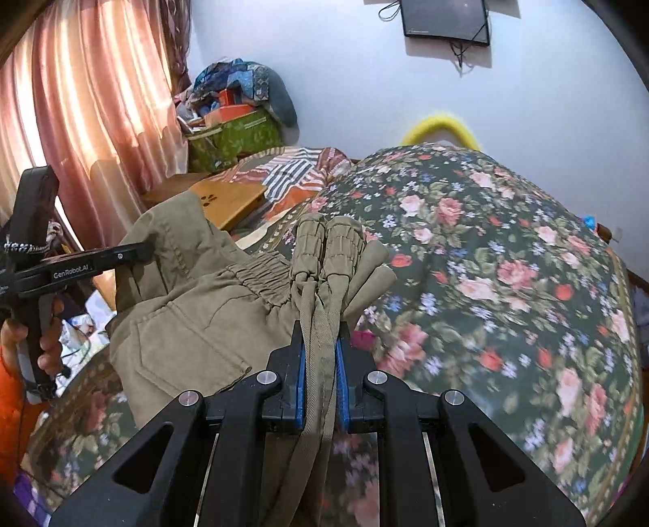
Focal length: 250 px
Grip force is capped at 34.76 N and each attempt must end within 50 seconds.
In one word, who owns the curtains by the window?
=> Unknown
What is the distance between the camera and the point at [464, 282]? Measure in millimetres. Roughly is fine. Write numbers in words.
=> two hundred seventy-four millimetres
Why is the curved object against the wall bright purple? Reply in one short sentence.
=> The curved object against the wall is yellow, not purple.
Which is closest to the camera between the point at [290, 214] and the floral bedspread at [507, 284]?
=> the floral bedspread at [507, 284]
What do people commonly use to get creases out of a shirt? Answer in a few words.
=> A hot iron or steamer
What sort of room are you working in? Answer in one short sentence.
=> It looks like a bedroom.
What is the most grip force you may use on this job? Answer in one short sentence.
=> The grip force may go up to 34.76 N.
